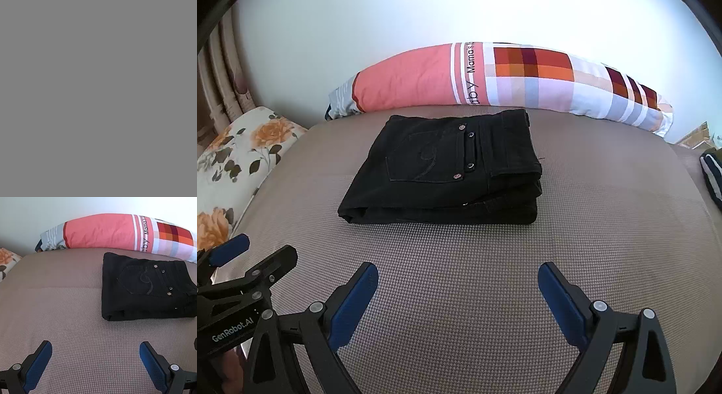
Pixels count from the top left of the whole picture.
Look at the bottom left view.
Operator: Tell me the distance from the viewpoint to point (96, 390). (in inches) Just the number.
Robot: 5.9
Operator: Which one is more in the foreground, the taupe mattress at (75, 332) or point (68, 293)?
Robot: taupe mattress at (75, 332)
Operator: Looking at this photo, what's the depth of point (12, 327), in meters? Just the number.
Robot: 0.238
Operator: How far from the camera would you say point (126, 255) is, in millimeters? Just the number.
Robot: 445
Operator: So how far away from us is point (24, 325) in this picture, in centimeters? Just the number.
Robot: 24.2
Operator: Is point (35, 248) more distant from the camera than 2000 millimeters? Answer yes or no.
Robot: No
